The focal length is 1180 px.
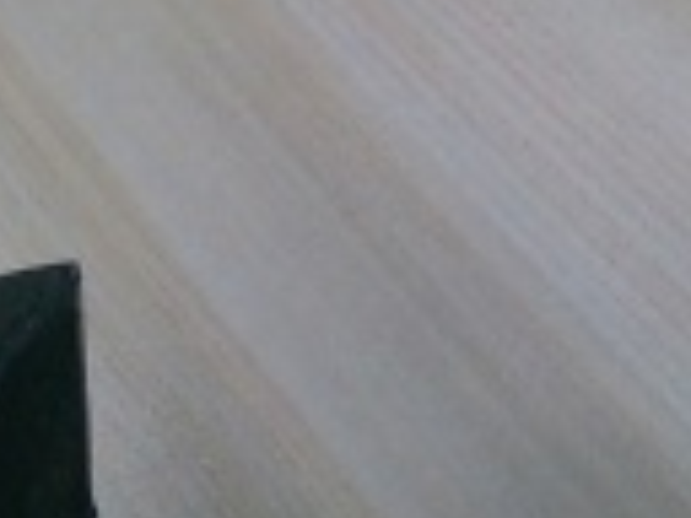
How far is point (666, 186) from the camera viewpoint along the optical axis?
14.1 centimetres

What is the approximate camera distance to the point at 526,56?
0.153 meters

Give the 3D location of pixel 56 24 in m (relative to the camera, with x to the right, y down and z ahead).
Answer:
(-0.039, -0.032, 0.161)

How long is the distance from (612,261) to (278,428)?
0.043 metres

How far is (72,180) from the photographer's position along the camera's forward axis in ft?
0.483

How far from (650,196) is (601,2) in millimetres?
32

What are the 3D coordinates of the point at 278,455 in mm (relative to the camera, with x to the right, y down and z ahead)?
(-7, 21, 127)

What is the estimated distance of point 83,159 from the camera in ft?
0.488

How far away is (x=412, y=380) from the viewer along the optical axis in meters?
0.130

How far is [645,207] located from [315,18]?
2.02 inches

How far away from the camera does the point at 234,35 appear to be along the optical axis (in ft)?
0.517

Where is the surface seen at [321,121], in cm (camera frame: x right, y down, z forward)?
(-0.3, -1.7, 14.9)

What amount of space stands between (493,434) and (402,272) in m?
0.022

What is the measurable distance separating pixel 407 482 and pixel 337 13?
0.067m

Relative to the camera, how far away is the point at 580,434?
125mm

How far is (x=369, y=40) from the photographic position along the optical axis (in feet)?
0.511

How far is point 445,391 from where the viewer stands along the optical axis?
12.9cm
